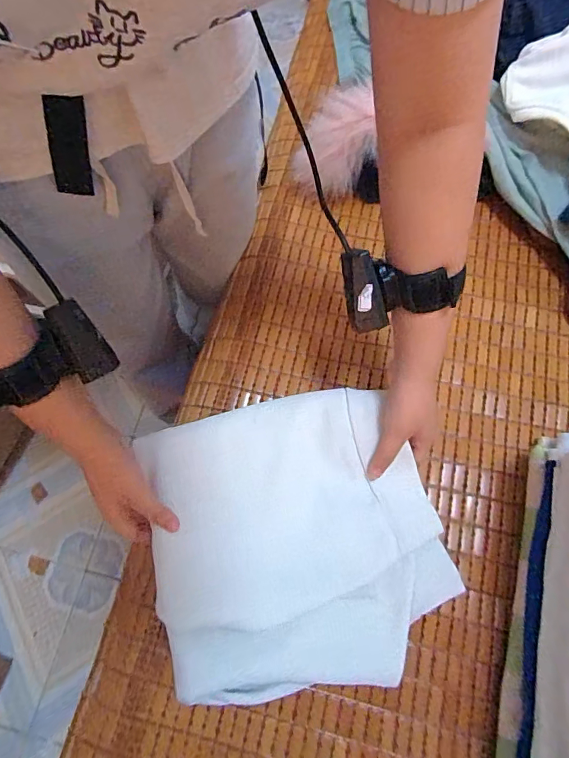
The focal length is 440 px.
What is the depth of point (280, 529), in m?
0.418
